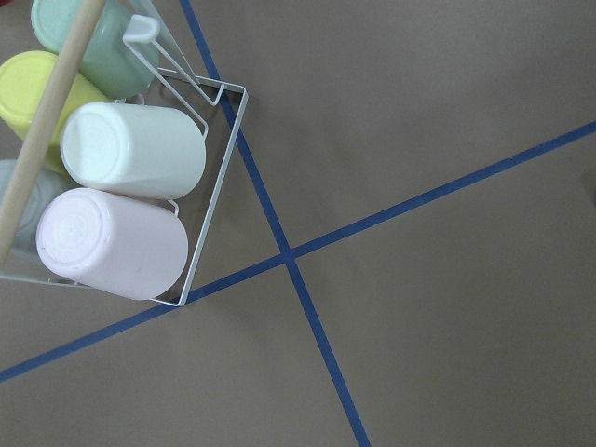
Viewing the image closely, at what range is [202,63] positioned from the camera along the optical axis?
1.519 ft

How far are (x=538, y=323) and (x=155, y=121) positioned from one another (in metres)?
0.36

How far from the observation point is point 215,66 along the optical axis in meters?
0.46

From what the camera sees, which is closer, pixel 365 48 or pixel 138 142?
pixel 138 142

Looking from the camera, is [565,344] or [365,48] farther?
[365,48]

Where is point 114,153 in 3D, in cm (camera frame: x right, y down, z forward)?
(-12.0, -4.7, 28.1)

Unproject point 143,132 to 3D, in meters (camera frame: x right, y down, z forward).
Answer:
(-0.105, -0.063, 0.294)

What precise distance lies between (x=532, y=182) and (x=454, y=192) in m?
0.07

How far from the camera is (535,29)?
43.7cm

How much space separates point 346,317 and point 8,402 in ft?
1.10

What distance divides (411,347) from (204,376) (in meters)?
0.19

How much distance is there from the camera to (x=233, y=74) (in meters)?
0.46

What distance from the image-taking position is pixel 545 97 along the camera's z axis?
0.42m

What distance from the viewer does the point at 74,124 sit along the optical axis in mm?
285

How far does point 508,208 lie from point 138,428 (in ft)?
1.32

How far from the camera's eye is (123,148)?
0.28 metres

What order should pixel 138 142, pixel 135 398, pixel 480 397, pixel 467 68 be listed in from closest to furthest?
pixel 138 142, pixel 480 397, pixel 135 398, pixel 467 68

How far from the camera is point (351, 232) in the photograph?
41.7 centimetres

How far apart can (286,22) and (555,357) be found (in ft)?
1.37

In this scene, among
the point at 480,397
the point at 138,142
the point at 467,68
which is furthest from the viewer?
the point at 467,68

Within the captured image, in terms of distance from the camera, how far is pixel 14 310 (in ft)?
1.42

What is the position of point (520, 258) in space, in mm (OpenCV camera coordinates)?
(204, 30, 399)
